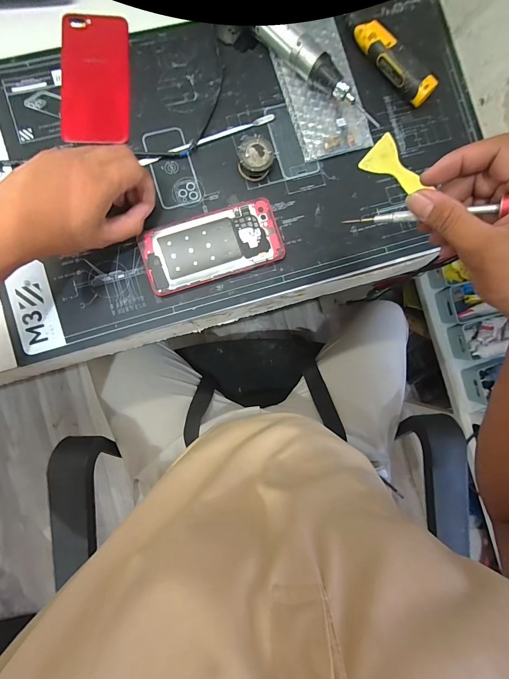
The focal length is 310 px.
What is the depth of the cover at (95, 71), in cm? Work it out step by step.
Edges: (95, 15), (95, 144)
Actual size across the line of sight ≈ 14.6 cm
Apparent size = 144 − 15 = 129 px
Distance = focal length × actual size / apparent size = 310 × 14.6 / 129 = 35.1 cm
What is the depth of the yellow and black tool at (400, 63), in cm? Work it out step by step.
Edges: (354, 25), (428, 98)
Actual size across the line of sight ≈ 12.2 cm
Apparent size = √((428 − 354)² + (98 − 25)²) = 104 px
Distance = focal length × actual size / apparent size = 310 × 12.2 / 104 = 36.4 cm
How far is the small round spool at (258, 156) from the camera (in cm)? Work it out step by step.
Edges: (255, 135), (255, 182)
Actual size across the line of sight ≈ 5.3 cm
Apparent size = 182 − 135 = 47 px
Distance = focal length × actual size / apparent size = 310 × 5.3 / 47 = 35.0 cm
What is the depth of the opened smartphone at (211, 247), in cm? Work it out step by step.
Edges: (144, 267), (278, 226)
Actual size across the line of sight ≈ 15.8 cm
Apparent size = √((278 − 144)² + (267 − 226)²) = 140 px
Distance = focal length × actual size / apparent size = 310 × 15.8 / 140 = 35.0 cm
